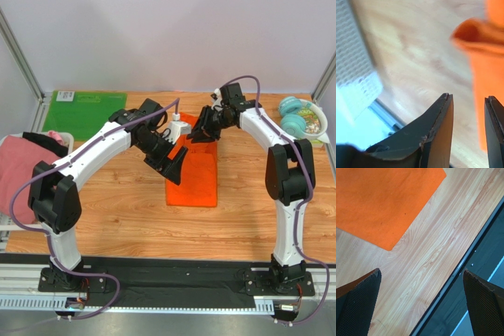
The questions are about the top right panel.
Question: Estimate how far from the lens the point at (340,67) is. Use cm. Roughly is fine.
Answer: Approximately 54 cm

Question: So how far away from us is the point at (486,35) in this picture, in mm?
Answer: Approximately 218 mm

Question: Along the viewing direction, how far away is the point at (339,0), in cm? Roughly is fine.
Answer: Approximately 51 cm

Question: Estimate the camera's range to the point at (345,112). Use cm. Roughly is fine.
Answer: Approximately 59 cm

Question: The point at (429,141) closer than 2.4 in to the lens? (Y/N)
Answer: N

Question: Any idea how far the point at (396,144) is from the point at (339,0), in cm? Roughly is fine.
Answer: Approximately 49 cm

